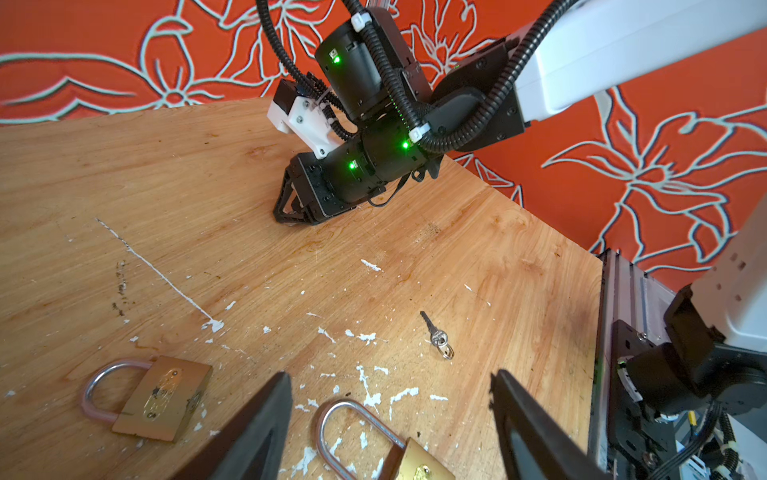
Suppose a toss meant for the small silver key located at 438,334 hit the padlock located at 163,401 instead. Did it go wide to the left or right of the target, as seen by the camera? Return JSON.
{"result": "left"}
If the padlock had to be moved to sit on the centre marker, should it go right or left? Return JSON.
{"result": "right"}
